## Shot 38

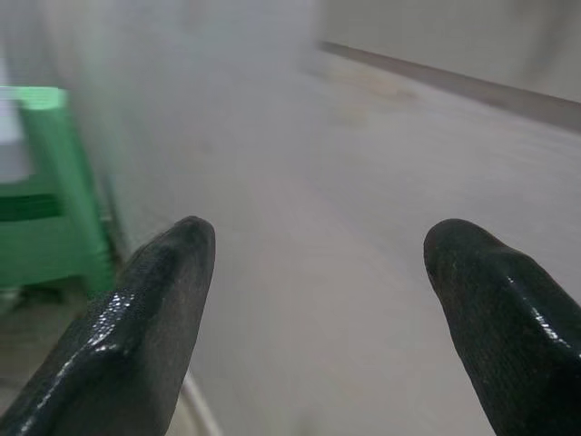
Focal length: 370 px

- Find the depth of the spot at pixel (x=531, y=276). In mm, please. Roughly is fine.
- 68 mm.
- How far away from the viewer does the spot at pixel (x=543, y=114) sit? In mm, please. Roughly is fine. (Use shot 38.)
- 152 mm.
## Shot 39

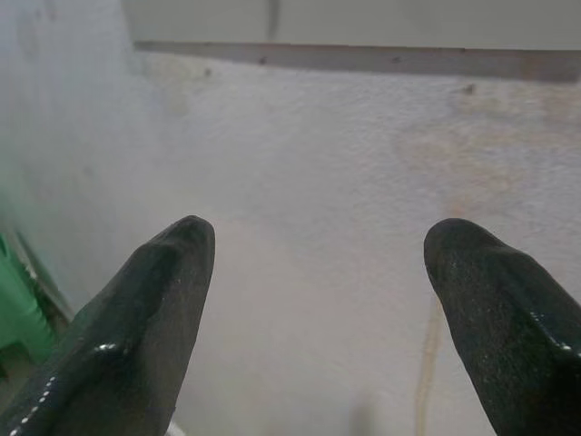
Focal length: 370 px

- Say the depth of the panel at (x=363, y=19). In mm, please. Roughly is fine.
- 155 mm.
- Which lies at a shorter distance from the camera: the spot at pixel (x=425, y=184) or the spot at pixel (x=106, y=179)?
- The spot at pixel (x=425, y=184).
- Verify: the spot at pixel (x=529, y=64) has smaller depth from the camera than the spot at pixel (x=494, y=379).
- No.
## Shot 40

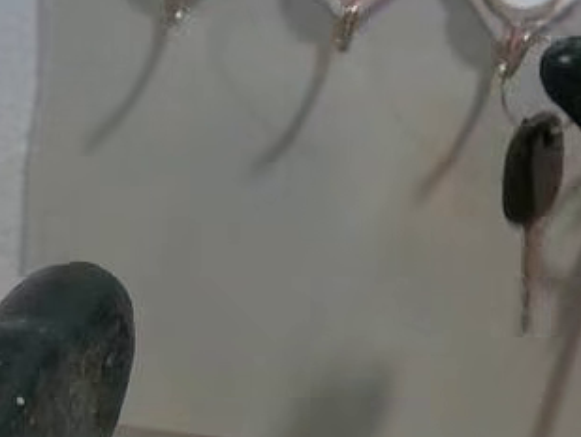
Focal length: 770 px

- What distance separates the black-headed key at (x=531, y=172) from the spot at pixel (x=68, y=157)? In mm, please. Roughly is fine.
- 167 mm.
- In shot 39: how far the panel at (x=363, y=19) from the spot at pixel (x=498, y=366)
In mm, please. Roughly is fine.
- 141 mm.
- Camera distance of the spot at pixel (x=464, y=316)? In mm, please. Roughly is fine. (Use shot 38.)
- 82 mm.
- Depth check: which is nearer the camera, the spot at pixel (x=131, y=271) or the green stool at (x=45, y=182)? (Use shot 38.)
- The spot at pixel (x=131, y=271).
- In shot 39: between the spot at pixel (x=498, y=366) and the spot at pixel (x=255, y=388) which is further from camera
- The spot at pixel (x=255, y=388).
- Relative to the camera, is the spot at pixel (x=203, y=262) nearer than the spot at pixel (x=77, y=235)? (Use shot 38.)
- Yes.
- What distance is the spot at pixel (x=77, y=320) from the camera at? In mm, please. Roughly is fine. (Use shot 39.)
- 60 mm.
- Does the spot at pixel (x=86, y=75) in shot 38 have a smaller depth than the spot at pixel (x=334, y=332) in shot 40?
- No.
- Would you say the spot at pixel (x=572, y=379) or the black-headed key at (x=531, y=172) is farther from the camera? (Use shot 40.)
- The spot at pixel (x=572, y=379).
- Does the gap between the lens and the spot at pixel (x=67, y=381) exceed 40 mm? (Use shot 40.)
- Yes.
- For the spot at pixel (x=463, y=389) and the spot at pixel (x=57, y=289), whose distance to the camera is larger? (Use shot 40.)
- The spot at pixel (x=463, y=389).
